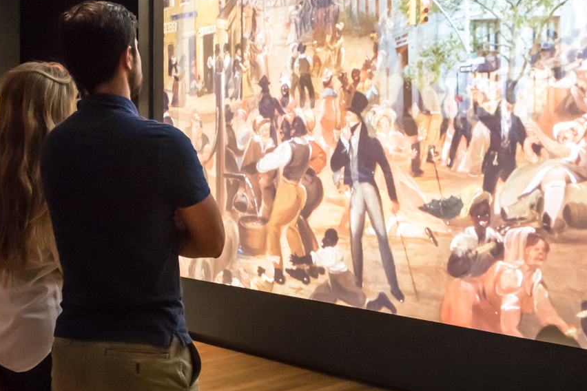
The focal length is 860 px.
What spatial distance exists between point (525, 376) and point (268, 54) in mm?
2543

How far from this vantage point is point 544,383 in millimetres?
4357

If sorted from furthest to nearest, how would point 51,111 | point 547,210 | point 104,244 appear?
point 547,210 → point 51,111 → point 104,244

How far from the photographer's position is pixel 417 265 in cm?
483

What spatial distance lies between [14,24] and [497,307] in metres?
5.00

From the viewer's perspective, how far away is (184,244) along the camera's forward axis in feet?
5.73

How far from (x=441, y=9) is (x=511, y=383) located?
1.97 metres

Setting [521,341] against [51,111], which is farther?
[521,341]

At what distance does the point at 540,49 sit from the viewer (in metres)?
4.19

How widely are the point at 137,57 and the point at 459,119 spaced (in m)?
2.95

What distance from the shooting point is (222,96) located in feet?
19.6

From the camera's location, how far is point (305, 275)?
5.50 metres

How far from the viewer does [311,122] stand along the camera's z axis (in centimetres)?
534

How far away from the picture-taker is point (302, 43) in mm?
5370

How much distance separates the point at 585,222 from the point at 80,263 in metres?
3.00

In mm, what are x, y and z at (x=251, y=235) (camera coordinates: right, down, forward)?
(-292, 271, 5856)

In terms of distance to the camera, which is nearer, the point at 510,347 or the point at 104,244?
the point at 104,244

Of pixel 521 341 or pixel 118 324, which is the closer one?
pixel 118 324

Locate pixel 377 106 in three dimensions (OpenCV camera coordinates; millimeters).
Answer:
(479, -512, 4931)

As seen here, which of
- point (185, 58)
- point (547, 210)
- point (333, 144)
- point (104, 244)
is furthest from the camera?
point (185, 58)

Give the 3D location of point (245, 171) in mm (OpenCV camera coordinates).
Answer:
(-331, -165, 5861)

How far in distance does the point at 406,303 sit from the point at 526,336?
2.43ft

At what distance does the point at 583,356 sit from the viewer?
4200 millimetres
